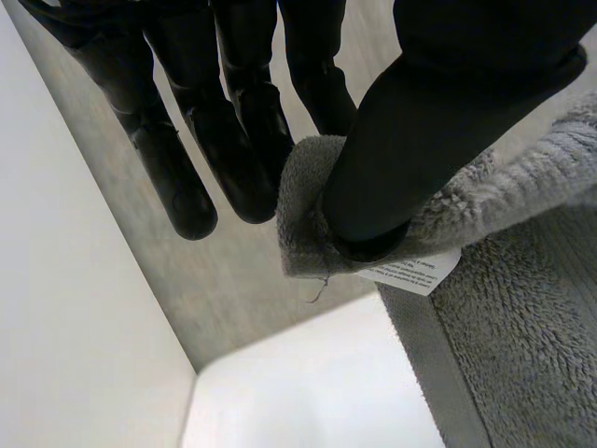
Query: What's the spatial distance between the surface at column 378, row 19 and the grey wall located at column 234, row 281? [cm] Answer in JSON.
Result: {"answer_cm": 58.1}
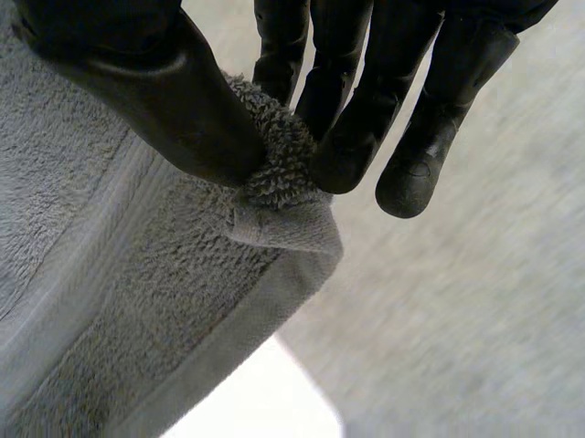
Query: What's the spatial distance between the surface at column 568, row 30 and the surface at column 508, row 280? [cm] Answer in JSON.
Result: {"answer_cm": 40.7}
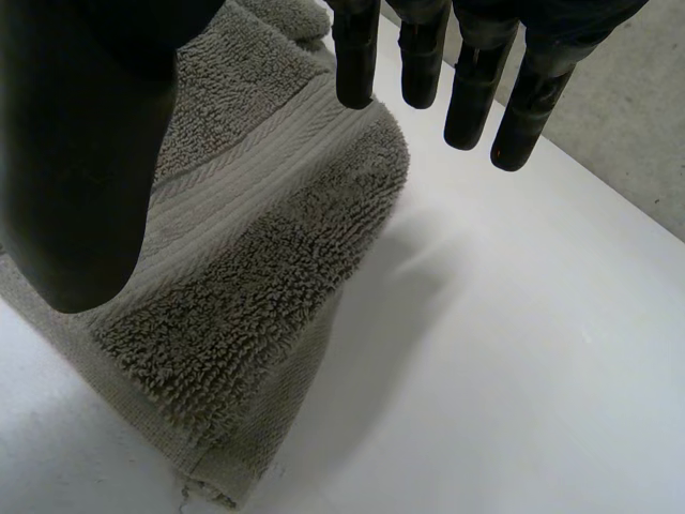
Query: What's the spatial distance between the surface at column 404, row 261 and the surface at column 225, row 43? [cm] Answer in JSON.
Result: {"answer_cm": 14.0}
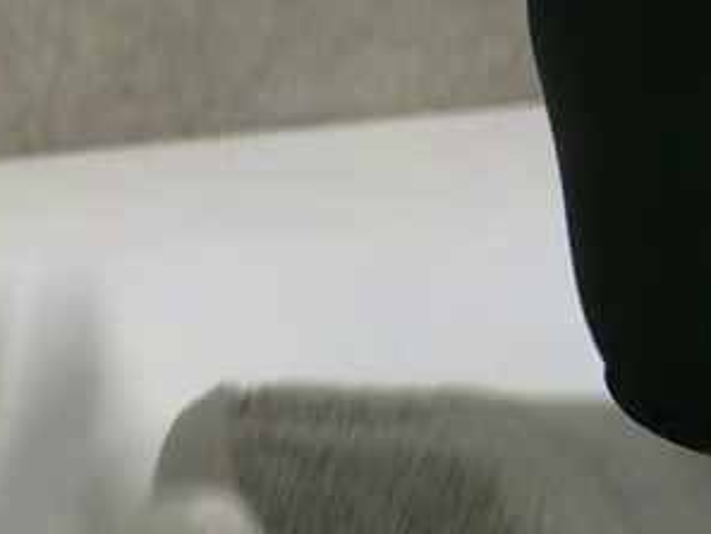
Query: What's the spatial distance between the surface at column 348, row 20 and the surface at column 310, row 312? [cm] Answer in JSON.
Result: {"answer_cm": 26.0}
